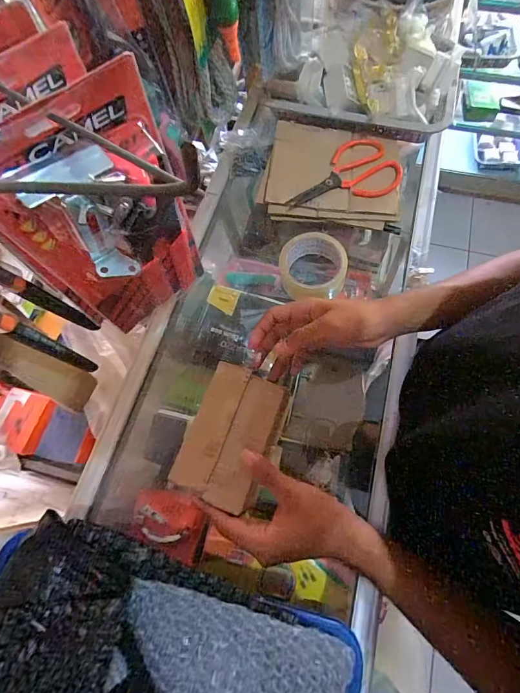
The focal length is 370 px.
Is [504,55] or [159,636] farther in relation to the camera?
[504,55]

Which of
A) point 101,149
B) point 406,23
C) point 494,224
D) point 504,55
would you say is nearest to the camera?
point 101,149

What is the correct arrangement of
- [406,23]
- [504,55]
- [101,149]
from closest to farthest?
[101,149], [406,23], [504,55]

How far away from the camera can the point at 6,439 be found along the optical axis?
763mm

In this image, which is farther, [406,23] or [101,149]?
[406,23]

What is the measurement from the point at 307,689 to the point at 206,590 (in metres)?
0.11

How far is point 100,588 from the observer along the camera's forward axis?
14.75 inches

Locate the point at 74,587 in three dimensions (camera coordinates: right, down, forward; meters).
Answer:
(-0.148, 0.195, 0.374)

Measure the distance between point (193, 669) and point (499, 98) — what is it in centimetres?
179.3

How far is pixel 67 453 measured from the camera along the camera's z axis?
2.875 ft

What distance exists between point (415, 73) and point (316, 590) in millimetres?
729

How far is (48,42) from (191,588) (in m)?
0.41

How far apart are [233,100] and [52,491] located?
69.4 cm

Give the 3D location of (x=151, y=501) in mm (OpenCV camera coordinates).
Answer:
(-157, 230, 659)

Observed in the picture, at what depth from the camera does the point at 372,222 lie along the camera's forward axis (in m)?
0.53

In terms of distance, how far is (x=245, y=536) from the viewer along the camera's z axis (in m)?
0.38

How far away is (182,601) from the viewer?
36.7cm

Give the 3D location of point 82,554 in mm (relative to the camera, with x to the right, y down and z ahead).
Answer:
(-147, 174, 384)

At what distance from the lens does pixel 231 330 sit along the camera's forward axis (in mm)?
676

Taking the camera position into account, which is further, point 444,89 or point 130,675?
point 444,89

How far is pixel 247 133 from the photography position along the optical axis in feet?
1.96

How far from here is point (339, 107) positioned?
20.83 inches

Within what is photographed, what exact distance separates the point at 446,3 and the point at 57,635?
997 mm
